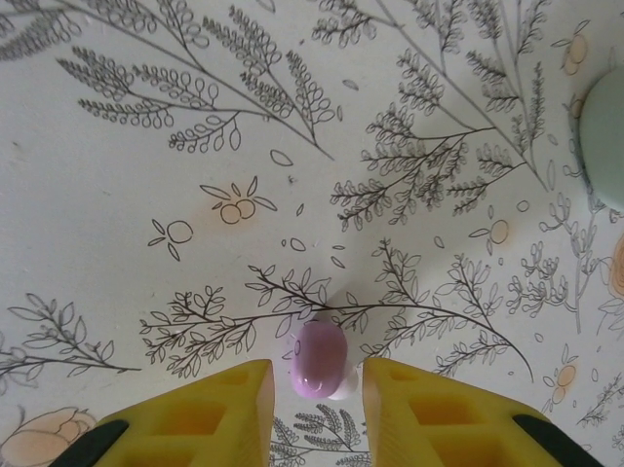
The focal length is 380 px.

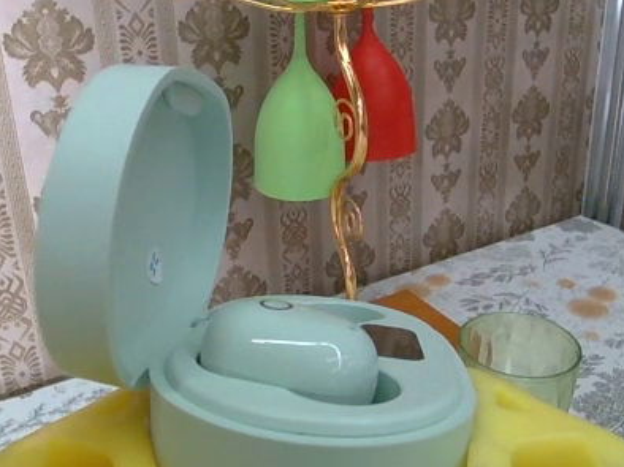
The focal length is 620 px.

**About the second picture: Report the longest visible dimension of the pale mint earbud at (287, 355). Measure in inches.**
0.8

